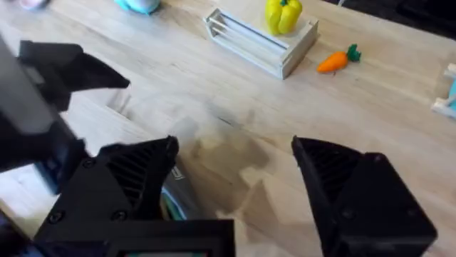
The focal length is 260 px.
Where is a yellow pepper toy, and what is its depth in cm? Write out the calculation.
Location: (283, 10)
Edges: (266, 17), (298, 17)
Size in the image = 298 − 266 = 32 px
Real size ≈ 5.1 cm
Depth = focal length × real size / size in the image = 260 × 5.1 / 32 = 41.4 cm
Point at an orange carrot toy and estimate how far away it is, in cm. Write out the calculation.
Location: (336, 61)
Edges: (317, 71), (357, 51)
Size in the image = √((357 − 317)² + (71 − 51)²) = 45 px
Real size ≈ 7.5 cm
Depth = focal length × real size / size in the image = 260 × 7.5 / 45 = 43.3 cm
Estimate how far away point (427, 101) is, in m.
0.43
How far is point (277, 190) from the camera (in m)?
0.43
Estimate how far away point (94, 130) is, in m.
0.55
